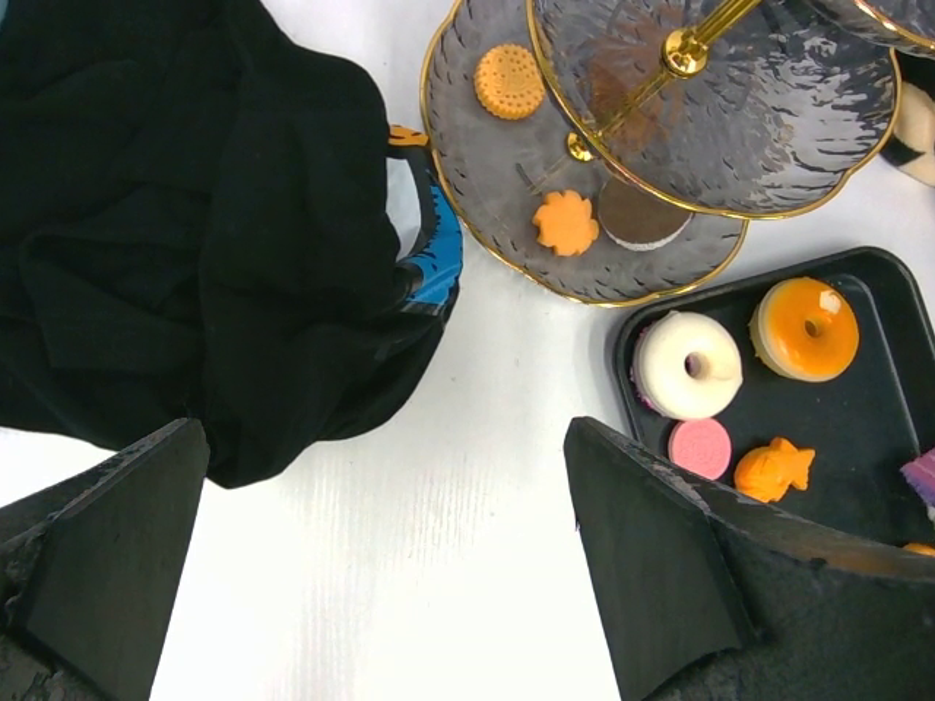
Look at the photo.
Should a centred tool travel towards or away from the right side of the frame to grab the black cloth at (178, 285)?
Away from.
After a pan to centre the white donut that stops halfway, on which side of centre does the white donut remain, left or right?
Right.
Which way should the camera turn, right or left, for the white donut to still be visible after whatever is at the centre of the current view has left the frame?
Right.
